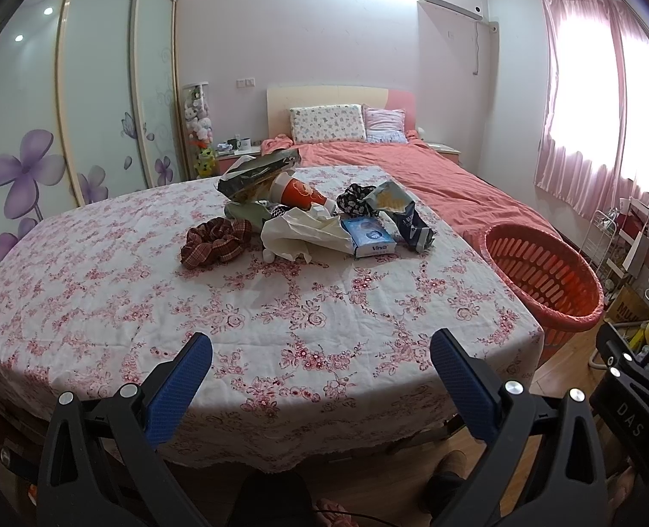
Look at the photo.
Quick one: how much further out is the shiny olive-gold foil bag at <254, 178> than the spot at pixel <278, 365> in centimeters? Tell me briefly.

By about 10.9 centimeters.

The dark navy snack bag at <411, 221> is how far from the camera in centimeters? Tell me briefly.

Somewhere near 34.0 centimeters.

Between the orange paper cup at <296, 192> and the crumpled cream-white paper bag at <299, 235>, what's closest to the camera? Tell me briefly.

The crumpled cream-white paper bag, by the look of it.

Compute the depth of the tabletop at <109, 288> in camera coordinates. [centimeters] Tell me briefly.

Somewhere near 26.9 centimeters.

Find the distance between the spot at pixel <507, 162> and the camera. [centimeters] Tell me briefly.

Roughly 241.9 centimeters.

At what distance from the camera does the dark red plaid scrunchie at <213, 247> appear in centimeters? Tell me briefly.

30.7 centimeters from the camera.

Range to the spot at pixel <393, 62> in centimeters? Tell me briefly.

Somewhere near 210.0 centimeters.

